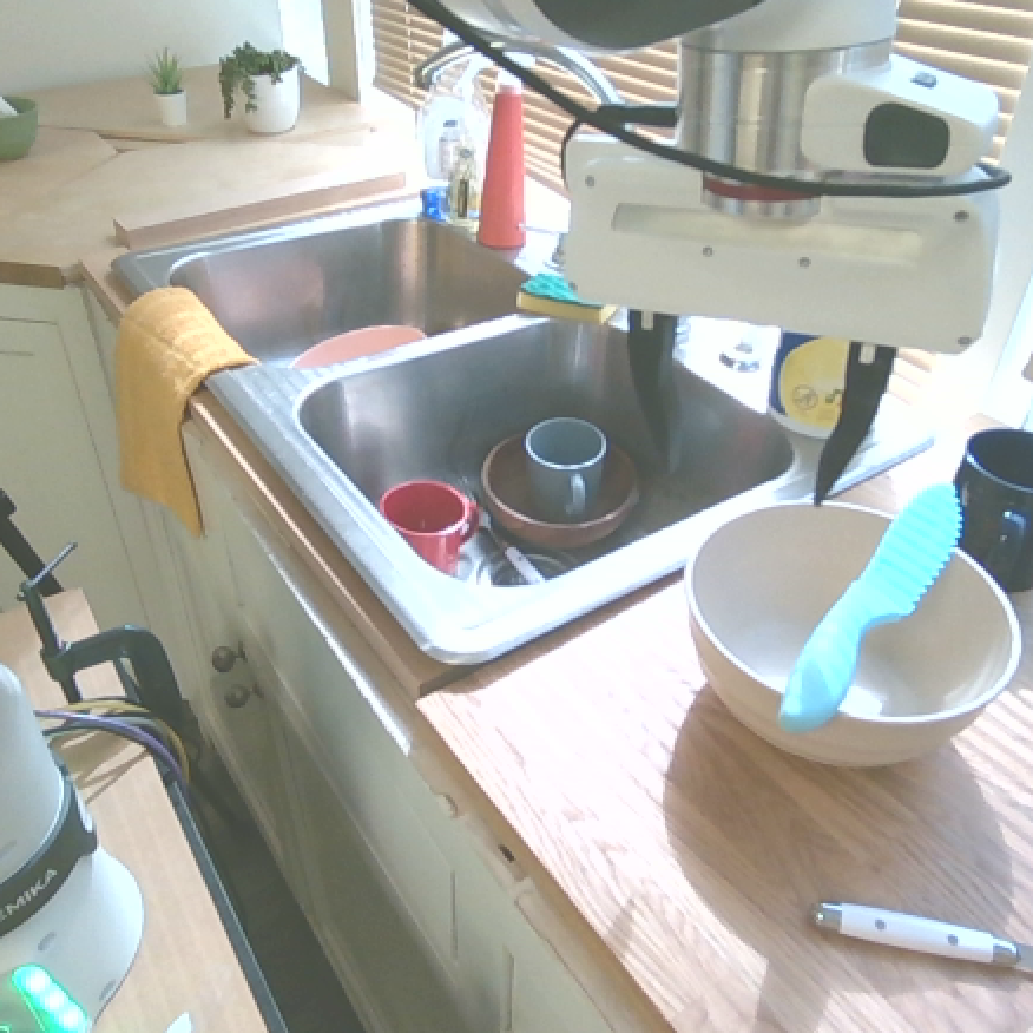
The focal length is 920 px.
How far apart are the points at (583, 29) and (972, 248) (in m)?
0.182
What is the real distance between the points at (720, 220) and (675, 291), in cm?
4.1
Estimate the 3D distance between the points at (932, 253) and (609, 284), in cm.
15.0
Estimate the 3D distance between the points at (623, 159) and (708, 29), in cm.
7.8
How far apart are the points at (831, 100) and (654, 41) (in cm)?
7.9
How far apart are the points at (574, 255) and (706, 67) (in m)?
0.120
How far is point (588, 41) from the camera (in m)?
0.325
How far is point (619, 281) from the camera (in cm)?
46.8
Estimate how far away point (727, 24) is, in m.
0.358
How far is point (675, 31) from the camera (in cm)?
32.9
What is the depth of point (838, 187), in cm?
38.3
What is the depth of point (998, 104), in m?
0.368
